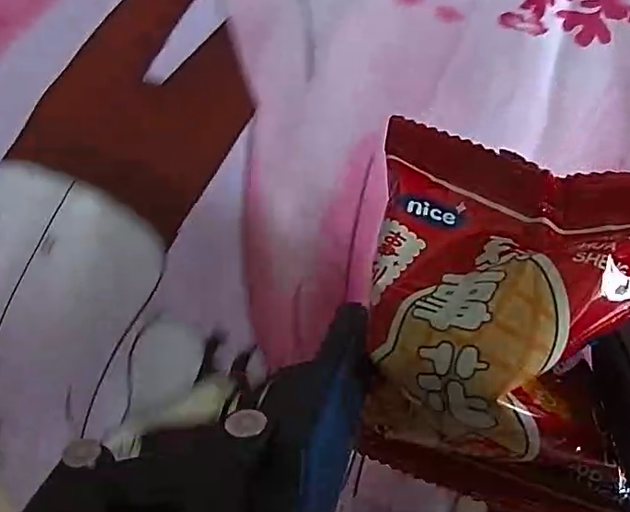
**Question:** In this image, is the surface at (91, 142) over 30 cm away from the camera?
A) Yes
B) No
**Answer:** B

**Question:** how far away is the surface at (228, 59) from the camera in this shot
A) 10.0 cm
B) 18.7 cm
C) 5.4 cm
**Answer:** B

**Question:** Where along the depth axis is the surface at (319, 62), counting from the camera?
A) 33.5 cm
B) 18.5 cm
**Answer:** B

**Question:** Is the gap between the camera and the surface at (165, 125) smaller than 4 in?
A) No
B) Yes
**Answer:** A

